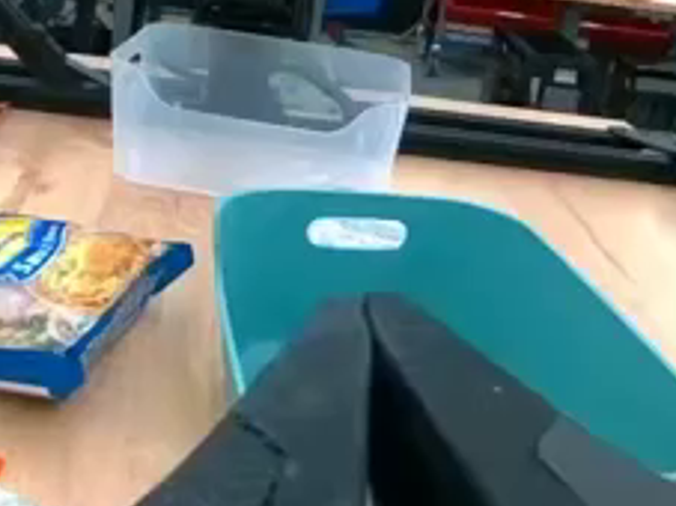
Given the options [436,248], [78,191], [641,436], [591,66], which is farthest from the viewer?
[591,66]

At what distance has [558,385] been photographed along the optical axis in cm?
40.5

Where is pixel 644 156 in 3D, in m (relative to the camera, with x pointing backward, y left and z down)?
(-0.792, -0.245, -0.080)

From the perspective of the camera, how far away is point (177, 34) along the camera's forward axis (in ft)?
2.285

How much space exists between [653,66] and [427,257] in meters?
2.812

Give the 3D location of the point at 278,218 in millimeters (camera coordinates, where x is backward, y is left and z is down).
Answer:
(-433, 28, -16)

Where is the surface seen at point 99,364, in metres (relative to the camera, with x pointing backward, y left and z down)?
(-0.428, 0.107, 0.049)

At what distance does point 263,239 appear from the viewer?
0.432 metres

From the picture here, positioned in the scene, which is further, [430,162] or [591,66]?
[591,66]

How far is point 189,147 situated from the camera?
24.02 inches

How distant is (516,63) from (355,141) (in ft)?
8.591

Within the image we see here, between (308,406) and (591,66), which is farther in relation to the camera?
(591,66)

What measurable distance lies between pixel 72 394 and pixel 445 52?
4.460m

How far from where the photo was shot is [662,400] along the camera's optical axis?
34.5 cm

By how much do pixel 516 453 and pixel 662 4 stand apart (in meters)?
3.217

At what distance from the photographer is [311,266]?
446 millimetres

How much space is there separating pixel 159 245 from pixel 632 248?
0.343 metres

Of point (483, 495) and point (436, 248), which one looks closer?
point (483, 495)

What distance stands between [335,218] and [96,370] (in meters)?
0.127

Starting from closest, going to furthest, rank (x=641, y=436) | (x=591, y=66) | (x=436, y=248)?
(x=641, y=436) < (x=436, y=248) < (x=591, y=66)

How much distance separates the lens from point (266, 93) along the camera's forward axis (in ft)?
2.377

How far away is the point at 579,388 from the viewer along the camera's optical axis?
15.45 inches

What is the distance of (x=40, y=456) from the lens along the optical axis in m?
0.365
